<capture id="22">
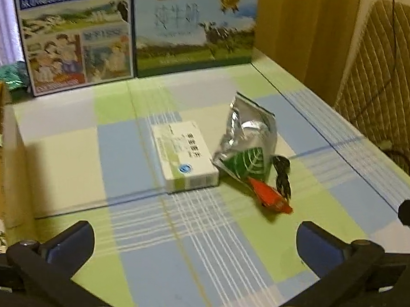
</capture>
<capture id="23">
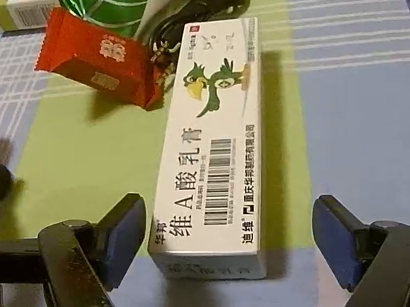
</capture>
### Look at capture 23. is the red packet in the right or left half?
Left

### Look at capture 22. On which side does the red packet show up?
Right

